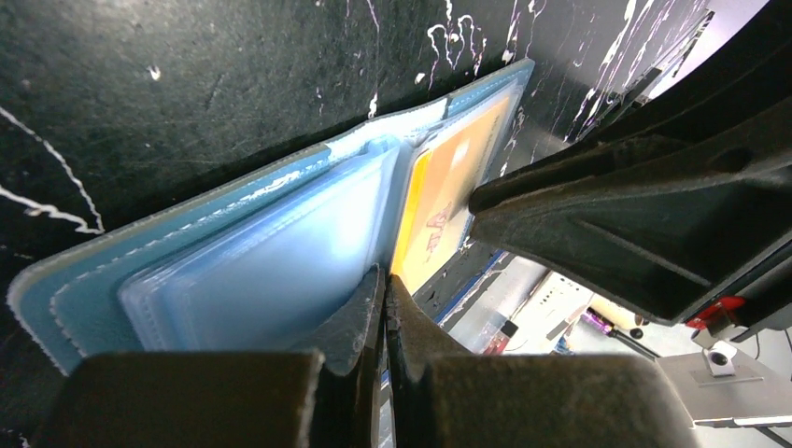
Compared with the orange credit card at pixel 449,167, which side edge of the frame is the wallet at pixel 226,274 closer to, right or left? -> left
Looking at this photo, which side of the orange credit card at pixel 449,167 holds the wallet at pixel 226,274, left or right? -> left
